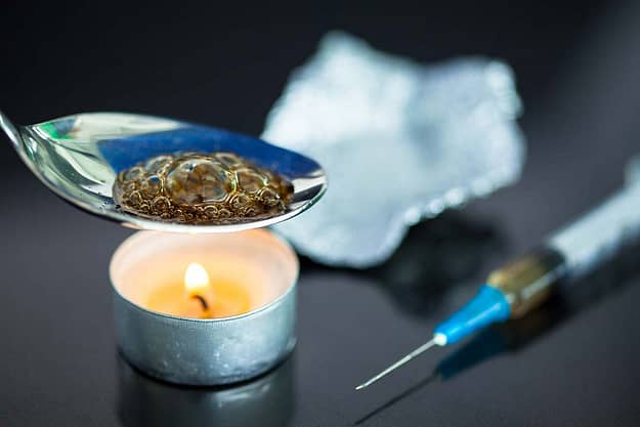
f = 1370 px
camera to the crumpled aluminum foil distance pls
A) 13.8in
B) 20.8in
A)
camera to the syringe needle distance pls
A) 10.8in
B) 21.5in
A)
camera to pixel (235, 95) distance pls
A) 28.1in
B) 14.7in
B)
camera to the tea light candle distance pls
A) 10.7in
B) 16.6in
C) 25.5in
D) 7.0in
A)
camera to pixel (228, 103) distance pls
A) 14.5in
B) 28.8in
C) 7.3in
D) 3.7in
A)
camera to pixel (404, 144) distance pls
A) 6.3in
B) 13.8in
B)
